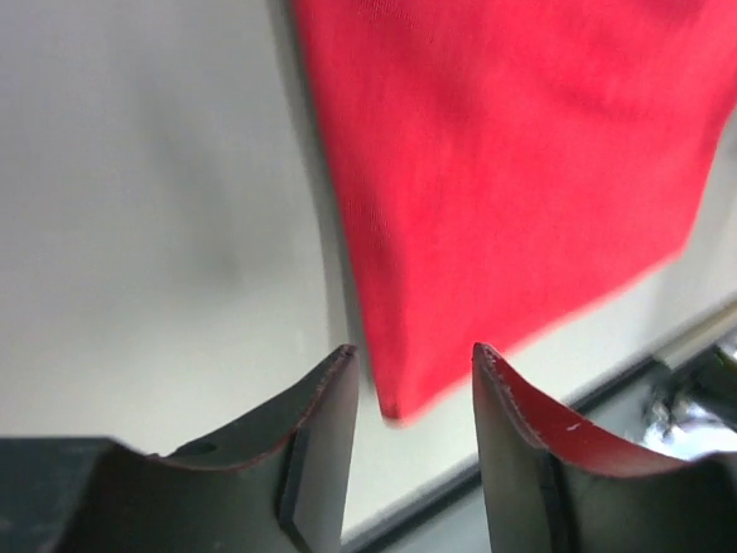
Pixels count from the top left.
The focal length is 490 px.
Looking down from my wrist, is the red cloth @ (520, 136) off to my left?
no
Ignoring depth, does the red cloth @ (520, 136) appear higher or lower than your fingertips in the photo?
Higher.
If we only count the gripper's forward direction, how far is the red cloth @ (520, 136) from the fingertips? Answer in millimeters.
79 millimeters forward.
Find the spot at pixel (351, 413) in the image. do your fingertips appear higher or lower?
Higher.
